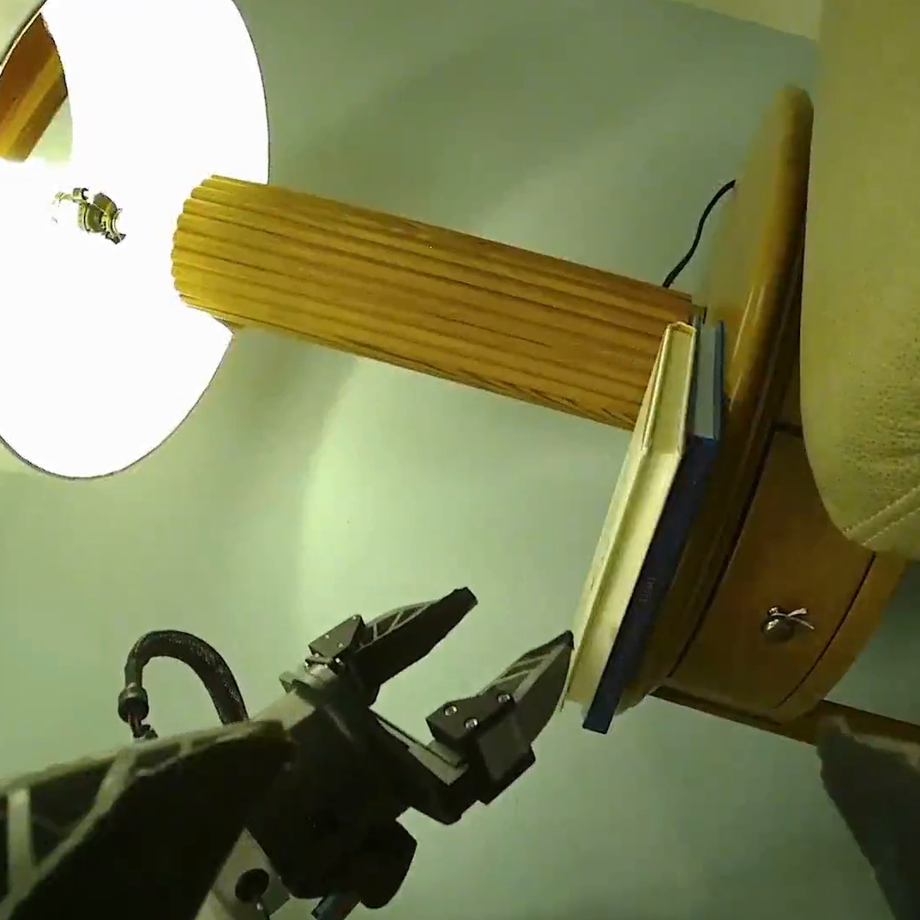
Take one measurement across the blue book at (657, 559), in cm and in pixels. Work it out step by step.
True size ≈ 23.1 cm
Endpoints: (607, 730), (724, 334)
Apparent size = √((724 − 607)² + (730 − 334)²) = 413 px
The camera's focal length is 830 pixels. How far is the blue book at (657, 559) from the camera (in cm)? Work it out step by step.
Distance from the camera = focal length × true size ÷ apparent size = 830 × 23.1 ÷ 413 = 46.4 cm
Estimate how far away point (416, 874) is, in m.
0.89
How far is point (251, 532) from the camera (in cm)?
98.5
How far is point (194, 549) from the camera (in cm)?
97.6
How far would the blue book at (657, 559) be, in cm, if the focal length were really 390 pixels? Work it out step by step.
Distance from the camera = focal length × true size ÷ apparent size = 390 × 23.1 ÷ 413 = 21.8 cm
